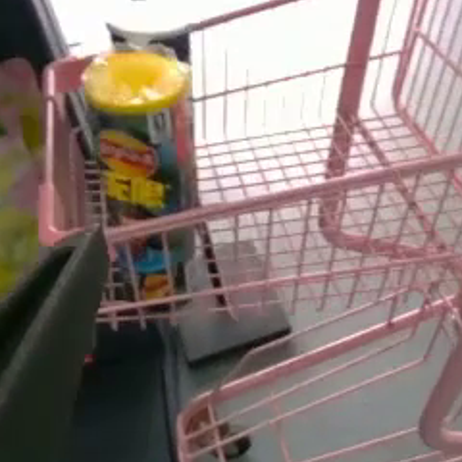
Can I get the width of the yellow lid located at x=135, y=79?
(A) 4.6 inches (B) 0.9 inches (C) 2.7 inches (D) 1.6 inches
C
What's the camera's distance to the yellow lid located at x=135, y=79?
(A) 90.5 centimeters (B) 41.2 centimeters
B
